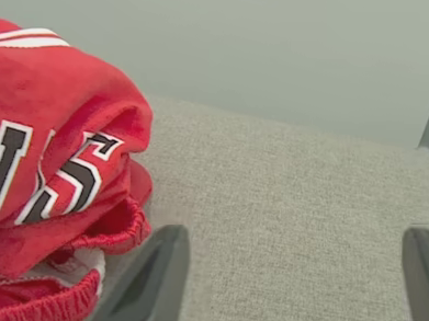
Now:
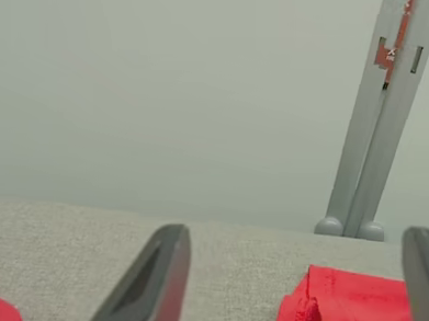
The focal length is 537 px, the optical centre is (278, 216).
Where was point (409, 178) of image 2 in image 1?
out of view
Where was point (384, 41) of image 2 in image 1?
out of view
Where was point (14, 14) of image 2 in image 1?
out of view
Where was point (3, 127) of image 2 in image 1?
[120, 35]
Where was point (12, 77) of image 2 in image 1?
out of view
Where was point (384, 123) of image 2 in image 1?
out of view
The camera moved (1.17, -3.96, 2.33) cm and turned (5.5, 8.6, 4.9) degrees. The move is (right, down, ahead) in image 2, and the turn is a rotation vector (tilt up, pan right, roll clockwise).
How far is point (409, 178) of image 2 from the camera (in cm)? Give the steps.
Match in image 1: out of view, so can't triangulate
Estimated depth ≈ 76.5 cm
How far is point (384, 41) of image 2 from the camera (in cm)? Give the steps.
Match in image 1: out of view, so can't triangulate
Estimated depth ≈ 66.9 cm
